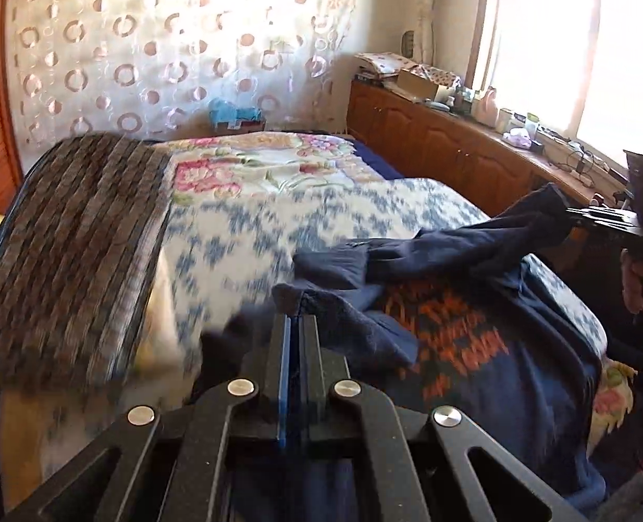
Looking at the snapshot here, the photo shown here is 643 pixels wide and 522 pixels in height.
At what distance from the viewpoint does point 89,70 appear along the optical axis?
1233 millimetres

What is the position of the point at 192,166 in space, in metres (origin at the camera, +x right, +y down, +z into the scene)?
(-0.472, -0.344, 1.079)

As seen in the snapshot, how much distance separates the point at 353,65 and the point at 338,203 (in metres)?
2.01

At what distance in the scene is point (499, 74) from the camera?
59.26 inches

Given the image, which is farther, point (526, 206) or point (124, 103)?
point (124, 103)

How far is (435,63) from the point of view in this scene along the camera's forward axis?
71.67 inches

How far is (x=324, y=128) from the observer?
7.233 feet

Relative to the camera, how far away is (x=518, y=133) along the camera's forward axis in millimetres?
1271

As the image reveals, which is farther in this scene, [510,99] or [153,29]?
[510,99]

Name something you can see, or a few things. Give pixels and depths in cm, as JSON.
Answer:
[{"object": "navy T-shirt", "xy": [484, 365], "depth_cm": 27.0}]

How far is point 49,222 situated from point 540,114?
6.699 ft

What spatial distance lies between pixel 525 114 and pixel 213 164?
66.17 inches

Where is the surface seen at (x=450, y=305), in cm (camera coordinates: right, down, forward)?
(14.0, 4.8, 32.5)

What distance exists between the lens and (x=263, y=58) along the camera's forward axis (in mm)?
1714

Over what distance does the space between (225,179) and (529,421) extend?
1.05 meters

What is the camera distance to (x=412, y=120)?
5.634 feet

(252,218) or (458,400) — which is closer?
(458,400)

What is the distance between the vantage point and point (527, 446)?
20.3cm
